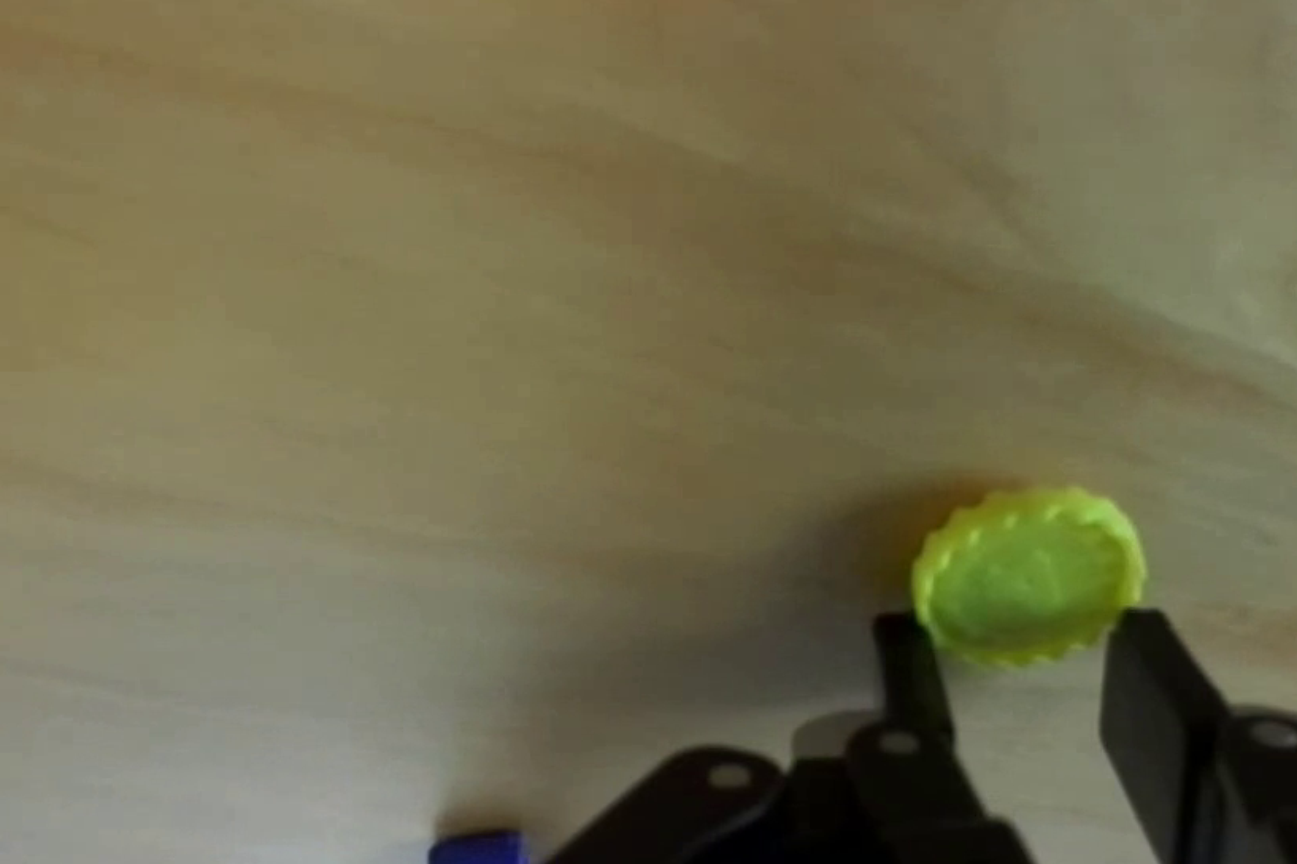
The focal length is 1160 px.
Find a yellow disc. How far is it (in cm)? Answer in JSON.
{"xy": [1029, 582], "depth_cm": 16.4}
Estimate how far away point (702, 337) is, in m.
0.139
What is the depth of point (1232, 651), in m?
0.188
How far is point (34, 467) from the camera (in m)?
0.137
